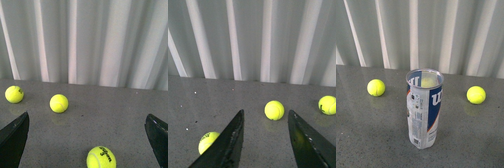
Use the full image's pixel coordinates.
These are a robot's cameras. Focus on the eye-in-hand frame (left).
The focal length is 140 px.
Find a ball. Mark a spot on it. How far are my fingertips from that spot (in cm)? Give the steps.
Where the fingertips would meet: pixel (84, 116), depth ≈ 10.0 cm
Ball: pixel (101, 158), depth ≈ 29.8 cm
Forward = object depth - fingertip depth = 29.8 - 10.0 = 19.8 cm
Right of the fingertips ≈ 5.2 cm
Down from the fingertips ≈ 13.5 cm
Total distance = √(forward² + right² + down²) = √(19.8² + 5.2² + 13.5²) = 24.5 cm
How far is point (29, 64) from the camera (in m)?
0.710
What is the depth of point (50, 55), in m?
0.649
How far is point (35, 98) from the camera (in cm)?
59.3
